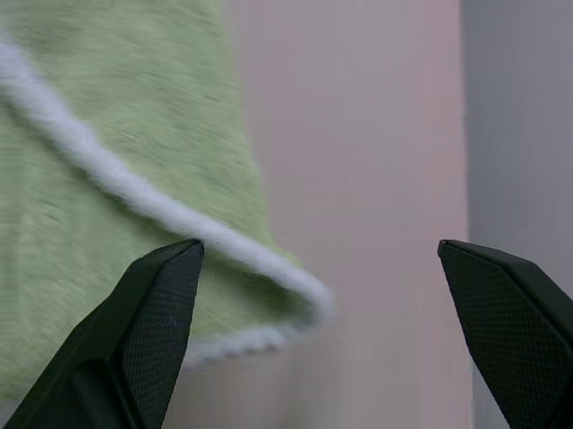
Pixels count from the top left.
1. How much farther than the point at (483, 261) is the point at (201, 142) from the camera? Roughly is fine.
0.06 meters.
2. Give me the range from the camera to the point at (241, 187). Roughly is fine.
0.14 meters.
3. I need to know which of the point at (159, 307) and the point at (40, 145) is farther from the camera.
The point at (40, 145).
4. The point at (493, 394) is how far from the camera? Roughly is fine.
0.08 meters.
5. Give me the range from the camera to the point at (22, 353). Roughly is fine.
0.09 meters.
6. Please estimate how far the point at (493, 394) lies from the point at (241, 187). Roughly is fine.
0.10 meters.
